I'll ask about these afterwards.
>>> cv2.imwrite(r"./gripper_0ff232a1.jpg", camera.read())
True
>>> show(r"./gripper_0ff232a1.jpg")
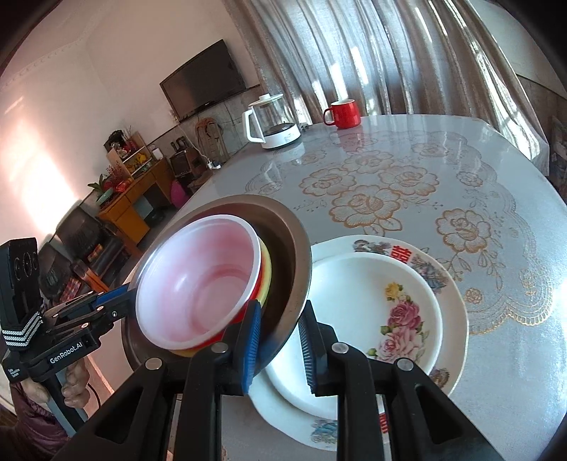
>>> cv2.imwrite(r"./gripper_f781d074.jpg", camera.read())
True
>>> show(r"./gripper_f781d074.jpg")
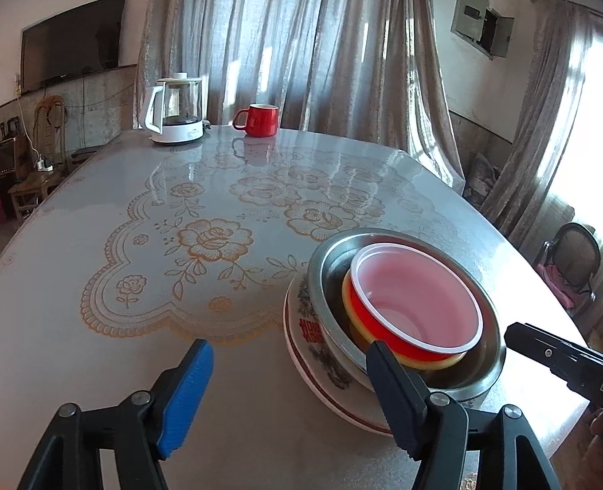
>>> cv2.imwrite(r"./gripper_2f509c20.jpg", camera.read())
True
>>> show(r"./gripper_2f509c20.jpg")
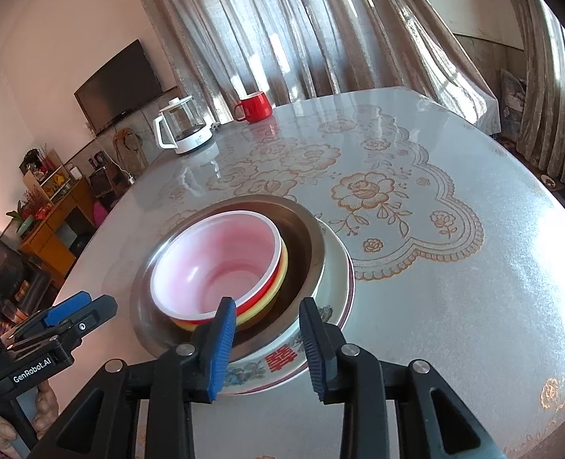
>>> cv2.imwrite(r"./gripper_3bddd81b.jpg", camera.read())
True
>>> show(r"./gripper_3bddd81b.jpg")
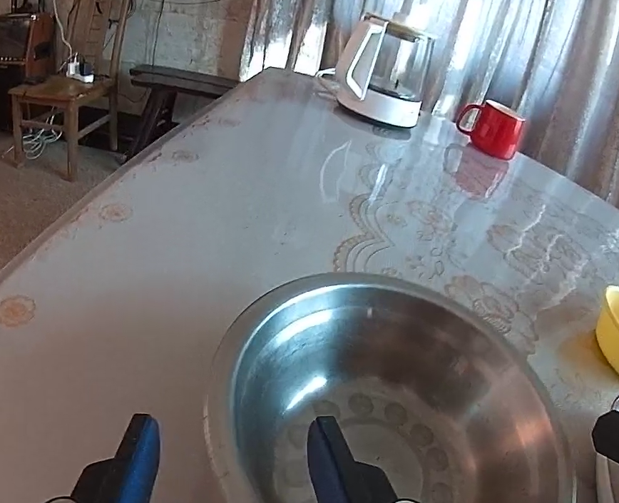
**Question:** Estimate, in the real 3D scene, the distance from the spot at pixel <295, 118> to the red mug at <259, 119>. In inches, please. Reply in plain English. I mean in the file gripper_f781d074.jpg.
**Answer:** Looks like 48.4 inches.

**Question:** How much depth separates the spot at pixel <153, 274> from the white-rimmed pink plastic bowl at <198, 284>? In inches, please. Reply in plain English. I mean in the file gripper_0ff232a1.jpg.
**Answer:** 1.0 inches behind.

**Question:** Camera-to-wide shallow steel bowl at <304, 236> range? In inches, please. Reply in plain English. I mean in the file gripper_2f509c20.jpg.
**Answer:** 7.4 inches.

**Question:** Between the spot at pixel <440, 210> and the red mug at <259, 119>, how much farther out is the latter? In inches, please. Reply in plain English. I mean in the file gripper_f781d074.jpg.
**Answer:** The red mug at <259, 119> sits 5.3 inches further back.

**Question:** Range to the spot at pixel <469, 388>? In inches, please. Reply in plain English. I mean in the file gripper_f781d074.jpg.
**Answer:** That's 5.0 inches.

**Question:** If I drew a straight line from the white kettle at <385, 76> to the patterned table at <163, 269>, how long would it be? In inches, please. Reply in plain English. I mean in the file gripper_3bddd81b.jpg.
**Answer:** Approximately 19.6 inches.

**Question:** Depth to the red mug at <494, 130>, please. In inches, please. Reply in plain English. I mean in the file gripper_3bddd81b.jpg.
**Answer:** 27.8 inches, roughly.

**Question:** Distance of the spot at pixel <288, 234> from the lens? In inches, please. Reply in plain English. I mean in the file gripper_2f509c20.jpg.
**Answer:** 8.0 inches or so.

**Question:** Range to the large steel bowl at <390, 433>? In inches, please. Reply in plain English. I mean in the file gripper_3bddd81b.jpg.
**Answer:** Depth: 8.6 inches.

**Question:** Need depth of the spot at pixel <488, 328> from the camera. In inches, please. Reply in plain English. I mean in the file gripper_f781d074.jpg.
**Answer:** Approximately 7.3 inches.

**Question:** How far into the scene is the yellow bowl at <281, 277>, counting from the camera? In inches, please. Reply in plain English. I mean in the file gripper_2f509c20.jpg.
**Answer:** 6.6 inches or so.

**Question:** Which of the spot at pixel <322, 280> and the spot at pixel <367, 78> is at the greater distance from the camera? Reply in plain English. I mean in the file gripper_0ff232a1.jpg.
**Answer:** The spot at pixel <367, 78> sits farther back.

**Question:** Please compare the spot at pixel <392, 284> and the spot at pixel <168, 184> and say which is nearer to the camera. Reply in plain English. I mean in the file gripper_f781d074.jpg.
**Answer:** The spot at pixel <392, 284> is nearer the lens.

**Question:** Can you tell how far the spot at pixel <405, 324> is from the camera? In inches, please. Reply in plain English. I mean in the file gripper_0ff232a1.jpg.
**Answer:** Roughly 6.2 inches from the viewpoint.

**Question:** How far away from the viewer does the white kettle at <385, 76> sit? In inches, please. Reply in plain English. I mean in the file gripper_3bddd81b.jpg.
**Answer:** The depth is 24.7 inches.

